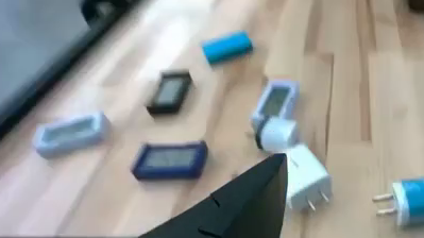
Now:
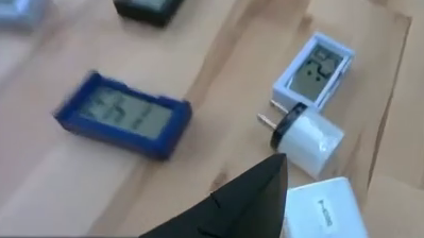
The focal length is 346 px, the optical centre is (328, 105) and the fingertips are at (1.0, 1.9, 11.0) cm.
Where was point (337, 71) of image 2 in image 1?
[289, 97]
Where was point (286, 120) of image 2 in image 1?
[260, 127]
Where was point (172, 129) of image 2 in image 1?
[197, 159]
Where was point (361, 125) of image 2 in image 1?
[314, 122]
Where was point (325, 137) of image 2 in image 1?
[285, 126]
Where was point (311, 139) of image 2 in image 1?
[276, 130]
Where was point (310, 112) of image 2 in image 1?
[274, 119]
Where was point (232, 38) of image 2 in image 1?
[220, 106]
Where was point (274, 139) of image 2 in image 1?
[258, 142]
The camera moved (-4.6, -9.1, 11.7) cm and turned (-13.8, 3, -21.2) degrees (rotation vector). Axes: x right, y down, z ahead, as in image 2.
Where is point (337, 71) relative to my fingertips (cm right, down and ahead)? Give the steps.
Match in image 1: (289, 97)
Lens distortion: small
Corrected for the turn = (289, 97) rotated by (13.8, -3, 21.2) degrees = (291, -5)
Shift in y = -5 - 71 = -76 px
Pixels from centre = -5 - 105 = -110 px
Depth = (focal length × move down - pixels from centre × move ahead) / shift = (346 × (-9.1) - (-110) × 11.7) / (-76) = (-3148.6 - (-1287)) / (-76) = -1861.6 / (-76) = 24.5 cm
Right of the camera = (x - centre x) × depth / focal length = (337 - 328) × 24.5 / 346 = 0.6 cm
Down from the camera = (y - centre y) × depth / focal length = (71 - 105) × 24.5 / 346 = -2.4 cm
From the fingertips = (right, down, depth) - fingertips = (0.6, -2.4, 24.5) - (1.0, 1.9, 11.0) = (-0.4, -4.3, 13.5) cm
Would the fingertips close on that exact spot? no
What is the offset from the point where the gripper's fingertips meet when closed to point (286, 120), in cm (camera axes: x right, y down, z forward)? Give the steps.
Match in image 1: (260, 127)
Lens distortion: small
Corrected for the turn = (260, 127) rotated by (13.8, -3, 21.2) degrees = (252, 14)
Shift in y = 14 - 120 = -106 px
Pixels from centre = 14 - 105 = -91 px
Depth = (focal length × move down - pixels from centre × move ahead) / shift = (346 × (-9.1) - (-91) × 11.7) / (-106) = (-3148.6 - (-1064.7)) / (-106) = -2083.9 / (-106) = 19.7 cm
Right of the camera = (x - centre x) × depth / focal length = (286 - 328) × 19.7 / 346 = -2.4 cm
Down from the camera = (y - centre y) × depth / focal length = (120 - 105) × 19.7 / 346 = 0.9 cm
From the fingertips = (right, down, depth) - fingertips = (-2.4, 0.9, 19.7) - (1.0, 1.9, 11.0) = (-3.4, -1.0, 8.7) cm
Would the fingertips close on that exact spot? no
